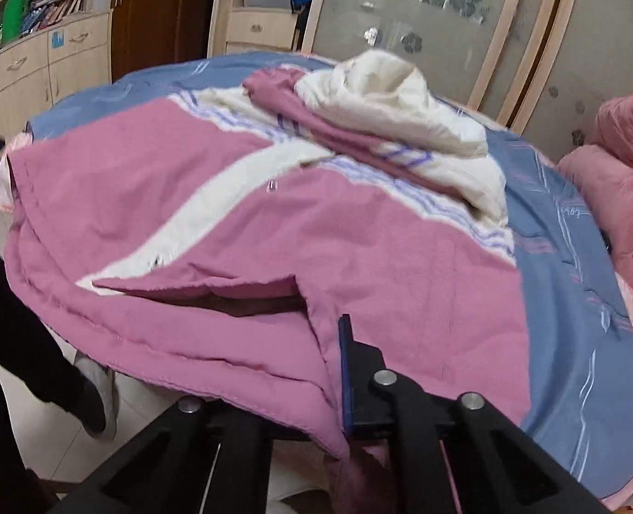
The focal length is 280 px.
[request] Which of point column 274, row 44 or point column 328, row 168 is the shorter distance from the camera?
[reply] point column 328, row 168
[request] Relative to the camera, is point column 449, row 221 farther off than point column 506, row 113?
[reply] No
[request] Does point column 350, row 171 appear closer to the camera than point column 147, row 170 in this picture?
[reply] No
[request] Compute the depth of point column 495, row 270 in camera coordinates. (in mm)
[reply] 241
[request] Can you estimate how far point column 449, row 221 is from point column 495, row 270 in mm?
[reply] 71
